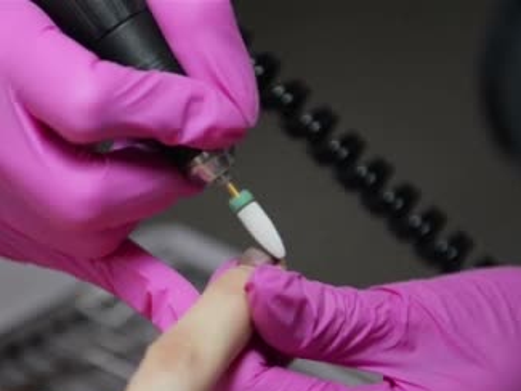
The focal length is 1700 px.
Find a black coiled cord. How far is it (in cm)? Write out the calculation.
Location: (363, 172)
Opposite edges: (254, 60), (491, 265)
Apparent span = sqrt((491 - 254)**2 + (265 - 60)**2) = 313 px
Physical span ~ 13.0 cm
Depth = focal length * physical span / apparent span = 1700 * 13.0 / 313 = 70.6 cm
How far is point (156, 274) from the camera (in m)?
0.619
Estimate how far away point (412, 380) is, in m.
0.587
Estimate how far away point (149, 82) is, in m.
0.570
